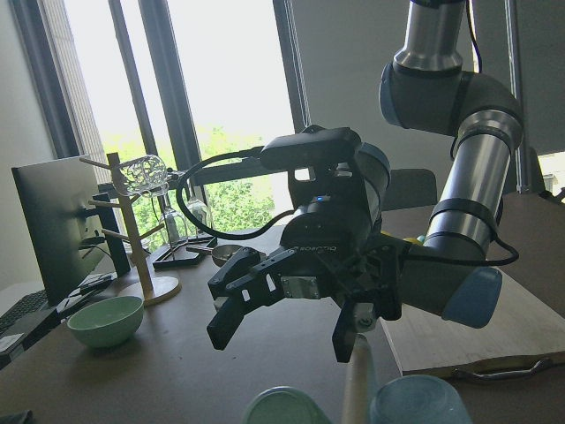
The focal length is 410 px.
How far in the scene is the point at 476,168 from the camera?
44.8cm

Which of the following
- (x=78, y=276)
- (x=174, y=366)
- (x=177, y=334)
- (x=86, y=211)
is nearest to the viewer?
(x=174, y=366)

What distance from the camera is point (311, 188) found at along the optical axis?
1.213 ft

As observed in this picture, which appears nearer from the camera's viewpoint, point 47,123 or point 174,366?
point 174,366

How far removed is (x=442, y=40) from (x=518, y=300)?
1.219 ft

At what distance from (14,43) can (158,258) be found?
1526 millimetres

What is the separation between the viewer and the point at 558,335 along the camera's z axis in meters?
0.50

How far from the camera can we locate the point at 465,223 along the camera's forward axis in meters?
0.41

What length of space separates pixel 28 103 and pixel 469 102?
2.00 meters

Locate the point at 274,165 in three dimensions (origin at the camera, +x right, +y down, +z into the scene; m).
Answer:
(-0.007, -0.043, 0.359)

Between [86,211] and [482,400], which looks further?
[86,211]

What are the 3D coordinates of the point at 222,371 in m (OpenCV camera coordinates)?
(-0.082, 0.215, 0.562)

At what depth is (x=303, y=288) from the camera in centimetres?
33.3

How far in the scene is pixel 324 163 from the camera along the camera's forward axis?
1.153ft

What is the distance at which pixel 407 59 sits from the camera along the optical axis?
20.23 inches

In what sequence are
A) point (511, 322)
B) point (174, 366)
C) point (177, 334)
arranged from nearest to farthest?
point (511, 322), point (174, 366), point (177, 334)

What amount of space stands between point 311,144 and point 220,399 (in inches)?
13.73

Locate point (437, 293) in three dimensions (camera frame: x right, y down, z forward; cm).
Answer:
(14.2, 7.3, 37.8)

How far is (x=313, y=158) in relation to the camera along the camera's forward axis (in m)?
0.35

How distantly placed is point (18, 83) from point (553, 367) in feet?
7.10

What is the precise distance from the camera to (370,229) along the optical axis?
0.36m

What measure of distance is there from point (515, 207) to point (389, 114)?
53.9 cm

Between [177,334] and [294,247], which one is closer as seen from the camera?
[294,247]
